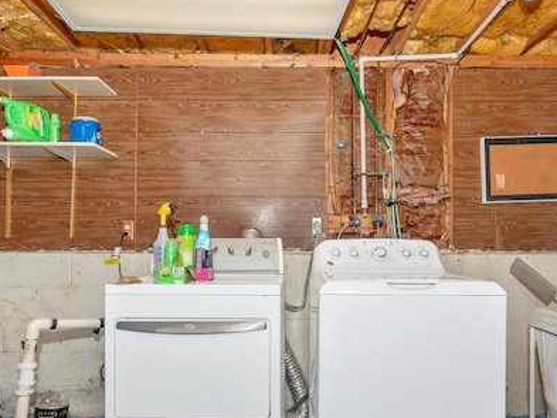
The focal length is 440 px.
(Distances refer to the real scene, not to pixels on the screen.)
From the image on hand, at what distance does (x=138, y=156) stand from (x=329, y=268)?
4.84 ft

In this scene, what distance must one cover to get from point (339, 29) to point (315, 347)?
1897 millimetres

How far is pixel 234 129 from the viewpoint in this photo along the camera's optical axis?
2.94m

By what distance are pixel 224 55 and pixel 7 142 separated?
140 centimetres

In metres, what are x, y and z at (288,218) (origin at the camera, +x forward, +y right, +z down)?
(2.88, 0.06, 0.07)

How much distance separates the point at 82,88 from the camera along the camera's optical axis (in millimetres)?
2759

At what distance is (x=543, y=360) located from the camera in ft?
7.49

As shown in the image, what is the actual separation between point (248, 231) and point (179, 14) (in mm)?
1203

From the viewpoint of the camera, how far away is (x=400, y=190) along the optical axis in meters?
2.98

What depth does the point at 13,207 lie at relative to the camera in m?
2.84

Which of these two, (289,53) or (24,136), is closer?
(24,136)

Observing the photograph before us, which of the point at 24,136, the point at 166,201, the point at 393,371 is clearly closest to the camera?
the point at 393,371

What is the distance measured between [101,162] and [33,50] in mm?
835

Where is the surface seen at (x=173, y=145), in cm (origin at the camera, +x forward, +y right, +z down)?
(292, -69, -40)

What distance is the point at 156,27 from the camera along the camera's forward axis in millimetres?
2430

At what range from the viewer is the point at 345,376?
63.6 inches

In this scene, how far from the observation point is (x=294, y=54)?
2.99m

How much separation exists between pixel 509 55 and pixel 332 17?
1.40 meters

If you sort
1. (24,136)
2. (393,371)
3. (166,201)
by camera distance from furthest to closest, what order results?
(166,201)
(24,136)
(393,371)

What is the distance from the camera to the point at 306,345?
108 inches

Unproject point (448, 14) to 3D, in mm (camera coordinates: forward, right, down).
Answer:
(2594, 938, -1060)

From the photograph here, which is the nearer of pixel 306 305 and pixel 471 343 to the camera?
pixel 471 343

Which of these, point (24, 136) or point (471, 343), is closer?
point (471, 343)
